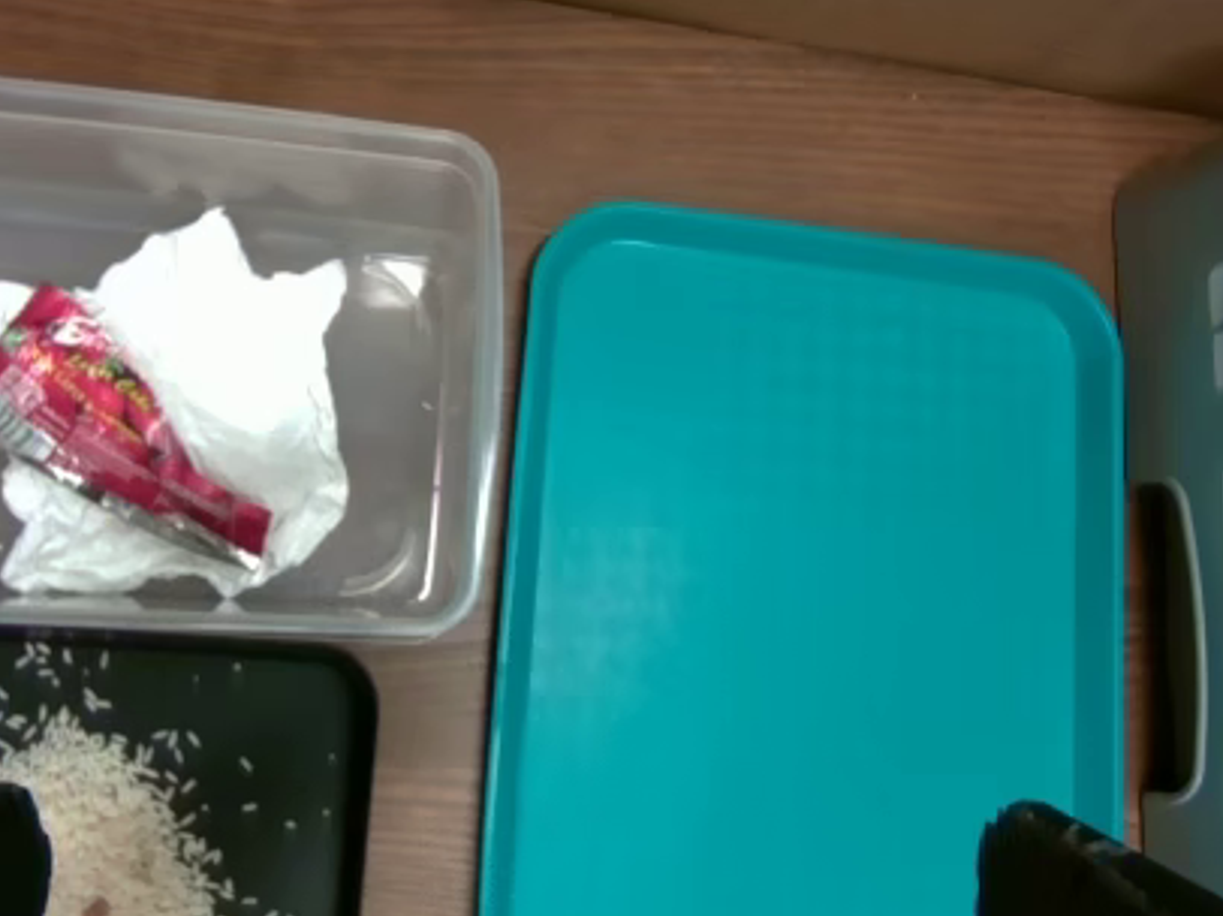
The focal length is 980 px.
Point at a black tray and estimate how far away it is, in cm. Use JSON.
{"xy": [269, 700], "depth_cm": 42.2}
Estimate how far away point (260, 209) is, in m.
0.425
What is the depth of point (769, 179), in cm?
49.5
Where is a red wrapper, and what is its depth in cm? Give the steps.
Location: (55, 402)
Endpoints: (1, 341), (223, 554)
Size in pixels = √((223 - 1)² + (554 - 341)²) = 308 px
True size ≈ 11.7 cm
Depth = focal length × true size / size in pixels = 980 × 11.7 / 308 = 37.2 cm
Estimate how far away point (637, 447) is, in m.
0.463
